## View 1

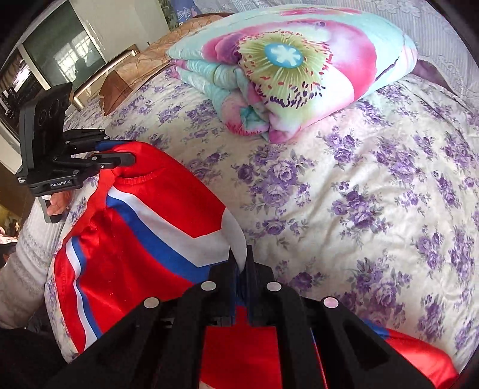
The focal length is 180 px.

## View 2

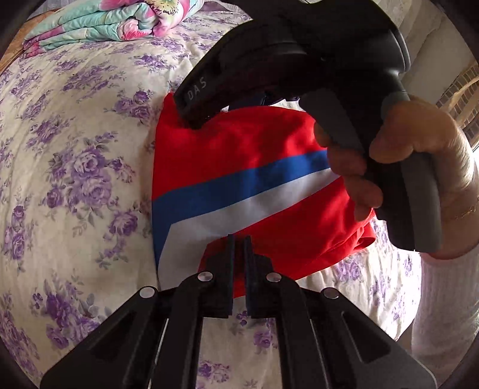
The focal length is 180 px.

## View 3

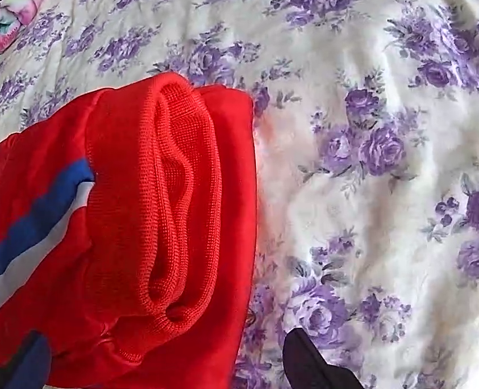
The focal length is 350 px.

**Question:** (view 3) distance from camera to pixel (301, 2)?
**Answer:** 7.8 inches

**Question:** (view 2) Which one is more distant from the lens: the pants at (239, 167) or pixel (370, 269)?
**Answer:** pixel (370, 269)

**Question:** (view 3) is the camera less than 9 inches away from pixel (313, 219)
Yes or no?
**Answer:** yes

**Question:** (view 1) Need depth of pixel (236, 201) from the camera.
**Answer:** 6.8 inches

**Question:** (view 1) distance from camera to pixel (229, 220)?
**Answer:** 5.1 inches

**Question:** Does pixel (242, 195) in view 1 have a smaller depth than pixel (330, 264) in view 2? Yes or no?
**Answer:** no

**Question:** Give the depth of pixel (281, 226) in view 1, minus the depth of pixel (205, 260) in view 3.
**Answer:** 1.2 inches

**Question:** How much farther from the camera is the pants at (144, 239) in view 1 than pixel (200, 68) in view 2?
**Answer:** 3.7 inches

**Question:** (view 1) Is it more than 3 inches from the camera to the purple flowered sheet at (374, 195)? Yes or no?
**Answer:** yes

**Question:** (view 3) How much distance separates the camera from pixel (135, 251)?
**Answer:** 4.8 inches

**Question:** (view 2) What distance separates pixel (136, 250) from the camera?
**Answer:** 3.8 inches

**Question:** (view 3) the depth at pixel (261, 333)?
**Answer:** 5.4 inches

